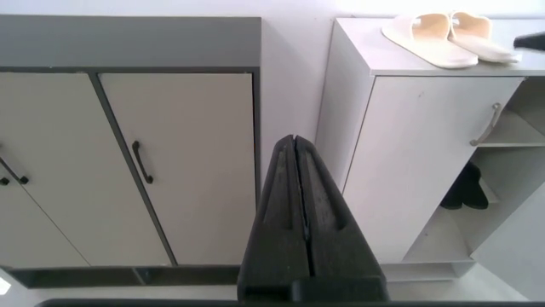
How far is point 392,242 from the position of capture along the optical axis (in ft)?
2.322

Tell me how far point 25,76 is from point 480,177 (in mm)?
976

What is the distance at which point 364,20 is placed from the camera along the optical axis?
56.0cm

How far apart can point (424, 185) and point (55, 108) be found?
656mm

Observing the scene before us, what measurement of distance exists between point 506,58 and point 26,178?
0.825 m

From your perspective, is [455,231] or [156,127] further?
[455,231]

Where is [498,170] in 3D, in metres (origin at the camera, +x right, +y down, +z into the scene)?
(0.581, 0.035, 0.708)

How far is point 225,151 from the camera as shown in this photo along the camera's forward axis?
47.1 cm

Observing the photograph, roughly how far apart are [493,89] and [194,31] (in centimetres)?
47.7

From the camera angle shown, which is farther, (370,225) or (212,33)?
(370,225)

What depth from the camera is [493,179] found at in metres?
0.723

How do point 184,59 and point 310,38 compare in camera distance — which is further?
point 310,38

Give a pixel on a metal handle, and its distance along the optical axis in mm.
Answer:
(490, 128), 454 mm

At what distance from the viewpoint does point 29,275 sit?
0.809 metres

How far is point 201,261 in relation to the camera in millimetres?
735

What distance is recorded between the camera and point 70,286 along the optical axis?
0.835m

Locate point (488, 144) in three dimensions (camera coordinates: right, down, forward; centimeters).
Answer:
(43.3, -2.5, 55.3)

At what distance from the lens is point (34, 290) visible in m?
0.835
